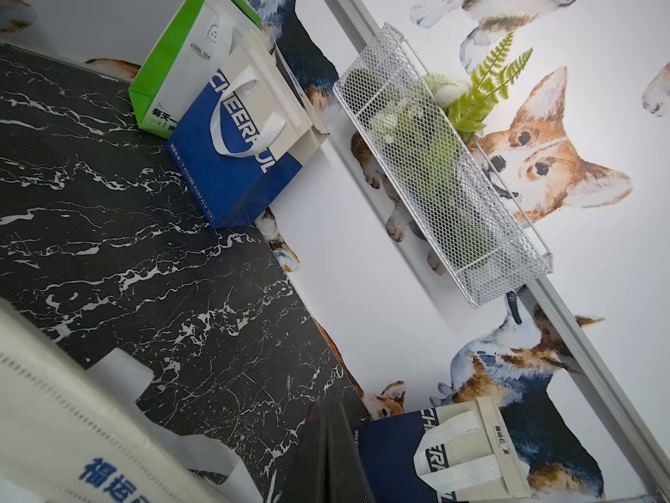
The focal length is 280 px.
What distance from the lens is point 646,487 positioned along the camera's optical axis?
48.3 cm

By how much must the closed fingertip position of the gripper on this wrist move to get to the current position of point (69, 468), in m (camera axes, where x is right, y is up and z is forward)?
(-0.098, -0.024, 0.007)

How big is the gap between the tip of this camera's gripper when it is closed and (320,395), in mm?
498

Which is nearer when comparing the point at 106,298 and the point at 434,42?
the point at 106,298

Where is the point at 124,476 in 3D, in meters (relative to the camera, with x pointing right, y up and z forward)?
(-0.082, -0.082, 0.107)

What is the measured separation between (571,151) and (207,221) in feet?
2.067

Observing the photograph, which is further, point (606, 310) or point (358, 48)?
point (358, 48)

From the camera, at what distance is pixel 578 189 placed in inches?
17.66

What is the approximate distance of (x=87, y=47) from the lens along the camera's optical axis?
551 mm

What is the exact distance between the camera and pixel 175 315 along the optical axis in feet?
1.336

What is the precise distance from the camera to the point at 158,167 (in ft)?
1.715

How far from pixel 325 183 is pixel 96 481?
0.558 metres

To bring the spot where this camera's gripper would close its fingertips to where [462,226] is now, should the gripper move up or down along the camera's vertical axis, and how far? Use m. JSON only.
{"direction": "up", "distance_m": 0.084}

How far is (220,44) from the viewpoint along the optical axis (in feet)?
1.568

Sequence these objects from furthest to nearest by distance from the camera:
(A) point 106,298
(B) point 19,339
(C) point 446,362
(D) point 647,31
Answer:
(C) point 446,362 → (D) point 647,31 → (A) point 106,298 → (B) point 19,339

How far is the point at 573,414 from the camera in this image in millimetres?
507

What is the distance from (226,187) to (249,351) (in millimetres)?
275

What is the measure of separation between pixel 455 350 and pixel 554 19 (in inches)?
20.85

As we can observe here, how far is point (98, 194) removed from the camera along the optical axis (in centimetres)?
40.9

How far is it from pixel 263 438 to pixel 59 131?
0.526 metres

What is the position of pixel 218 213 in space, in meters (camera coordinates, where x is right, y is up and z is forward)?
(-0.221, 0.067, 0.527)

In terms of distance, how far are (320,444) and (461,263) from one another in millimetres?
391

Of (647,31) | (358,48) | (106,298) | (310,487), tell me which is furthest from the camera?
(358,48)

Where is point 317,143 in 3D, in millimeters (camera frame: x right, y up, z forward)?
(-33, 182, 512)

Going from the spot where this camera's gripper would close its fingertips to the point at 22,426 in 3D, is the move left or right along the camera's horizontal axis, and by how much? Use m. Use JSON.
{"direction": "left", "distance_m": 0.107}

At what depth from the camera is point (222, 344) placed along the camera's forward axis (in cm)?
44.0

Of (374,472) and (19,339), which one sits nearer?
(374,472)
